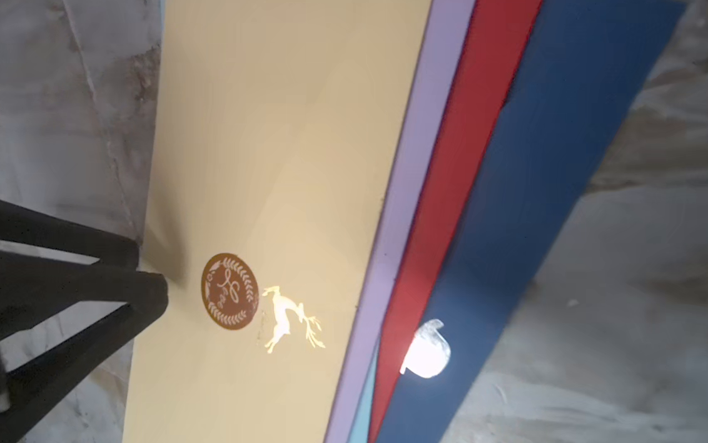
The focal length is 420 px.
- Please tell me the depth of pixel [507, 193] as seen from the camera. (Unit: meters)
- about 0.138 meters
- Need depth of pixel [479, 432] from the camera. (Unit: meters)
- about 0.147 meters
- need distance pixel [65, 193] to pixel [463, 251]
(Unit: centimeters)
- about 20.1 centimeters
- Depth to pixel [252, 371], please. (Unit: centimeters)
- about 17.6 centimeters
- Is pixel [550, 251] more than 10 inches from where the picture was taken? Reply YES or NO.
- NO
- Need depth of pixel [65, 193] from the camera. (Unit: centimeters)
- about 20.8 centimeters
